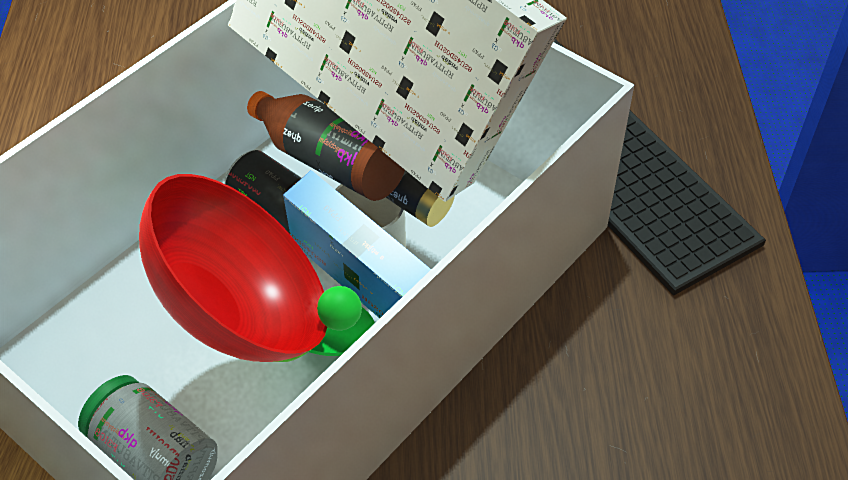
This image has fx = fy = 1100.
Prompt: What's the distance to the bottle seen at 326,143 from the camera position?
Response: ~1102 millimetres

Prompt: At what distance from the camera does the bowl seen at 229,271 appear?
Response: ~1034 millimetres

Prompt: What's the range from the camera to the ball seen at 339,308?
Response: ~969 millimetres

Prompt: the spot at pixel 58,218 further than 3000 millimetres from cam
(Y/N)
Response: N

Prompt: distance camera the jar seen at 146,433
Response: ~1002 millimetres

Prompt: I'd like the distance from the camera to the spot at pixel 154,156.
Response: ~1189 millimetres

